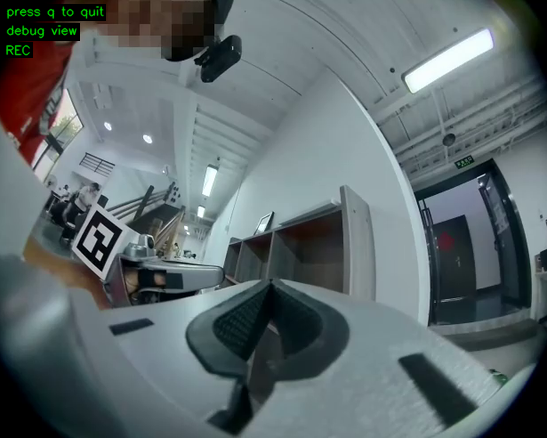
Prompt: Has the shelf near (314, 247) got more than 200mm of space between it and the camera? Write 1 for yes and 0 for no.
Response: 1

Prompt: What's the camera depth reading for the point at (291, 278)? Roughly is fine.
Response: 426mm

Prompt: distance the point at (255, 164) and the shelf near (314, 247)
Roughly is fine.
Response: 1694mm

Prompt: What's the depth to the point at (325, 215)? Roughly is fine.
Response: 284mm

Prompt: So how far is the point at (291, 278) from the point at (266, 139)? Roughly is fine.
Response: 2014mm

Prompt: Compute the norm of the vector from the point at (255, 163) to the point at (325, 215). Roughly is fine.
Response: 1799mm

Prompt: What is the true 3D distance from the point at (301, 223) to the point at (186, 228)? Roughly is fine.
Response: 5418mm

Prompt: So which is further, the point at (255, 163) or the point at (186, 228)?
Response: the point at (186, 228)

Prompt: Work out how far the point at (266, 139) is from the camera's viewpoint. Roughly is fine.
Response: 1855mm

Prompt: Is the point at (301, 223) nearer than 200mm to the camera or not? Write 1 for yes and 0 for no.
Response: 0

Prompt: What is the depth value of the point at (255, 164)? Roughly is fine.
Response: 1838mm

